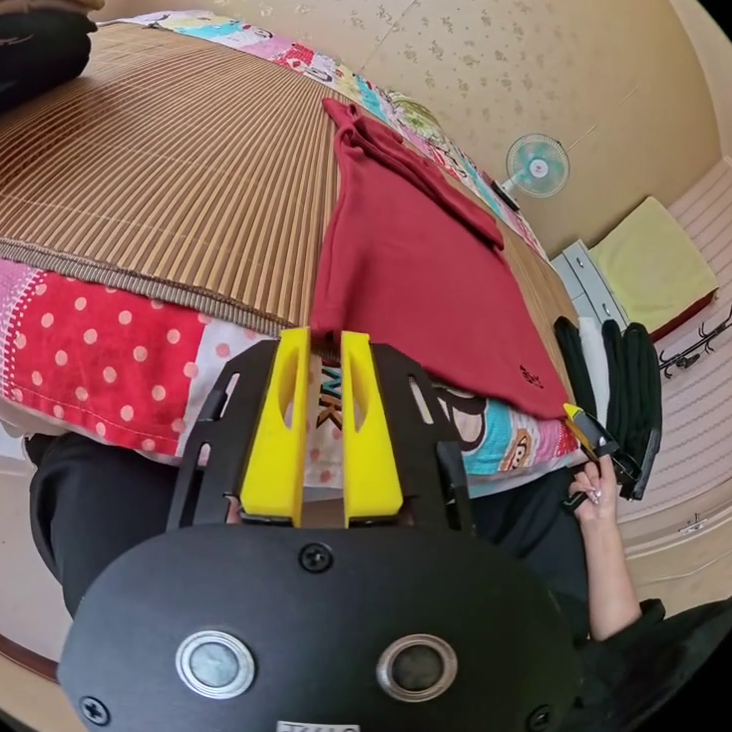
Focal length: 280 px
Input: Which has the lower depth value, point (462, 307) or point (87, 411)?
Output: Depth-wise, of point (462, 307) and point (87, 411), the nearer is point (87, 411).
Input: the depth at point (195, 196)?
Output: The distance between the lens and point (195, 196) is 21.1 centimeters.
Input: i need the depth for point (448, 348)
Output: The z-distance from the camera to point (448, 348) is 36.8 centimeters.
